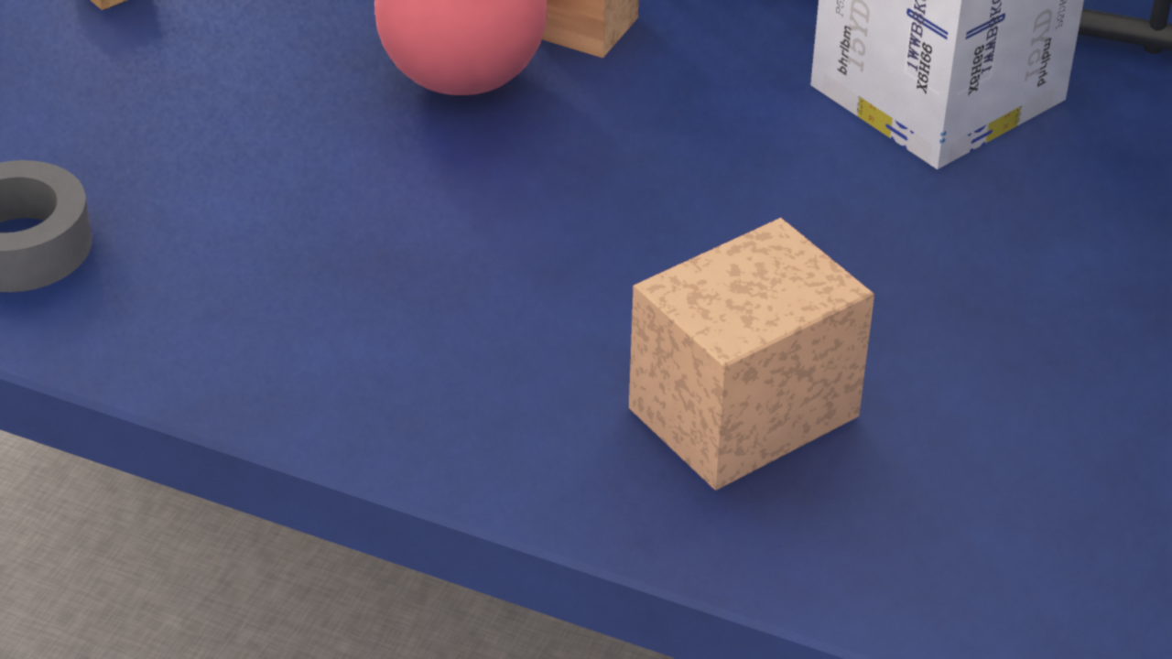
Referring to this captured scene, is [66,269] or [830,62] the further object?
[830,62]

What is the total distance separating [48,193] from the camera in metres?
0.860

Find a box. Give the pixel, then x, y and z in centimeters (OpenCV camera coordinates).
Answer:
(748, 351), at (5.1, 0.7, 73.9)

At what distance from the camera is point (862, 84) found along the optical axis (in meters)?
0.914

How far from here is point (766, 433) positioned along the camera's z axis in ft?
2.527

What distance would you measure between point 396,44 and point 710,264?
193mm

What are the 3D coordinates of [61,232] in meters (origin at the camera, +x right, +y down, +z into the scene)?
(-0.185, -0.034, 0.836)

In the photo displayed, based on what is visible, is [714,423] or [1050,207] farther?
[1050,207]

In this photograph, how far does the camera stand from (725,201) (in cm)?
88.5

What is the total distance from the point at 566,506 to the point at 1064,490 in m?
0.163

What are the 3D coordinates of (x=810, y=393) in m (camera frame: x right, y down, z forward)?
(0.073, 0.021, 0.772)

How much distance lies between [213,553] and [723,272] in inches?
45.66

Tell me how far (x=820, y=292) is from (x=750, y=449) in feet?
0.185

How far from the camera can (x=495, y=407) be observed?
0.800 meters

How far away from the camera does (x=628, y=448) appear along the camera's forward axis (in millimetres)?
786

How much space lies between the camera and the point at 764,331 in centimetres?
74.6

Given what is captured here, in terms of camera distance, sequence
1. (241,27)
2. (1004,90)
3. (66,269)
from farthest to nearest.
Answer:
(241,27)
(1004,90)
(66,269)

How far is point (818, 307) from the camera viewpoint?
2.478ft
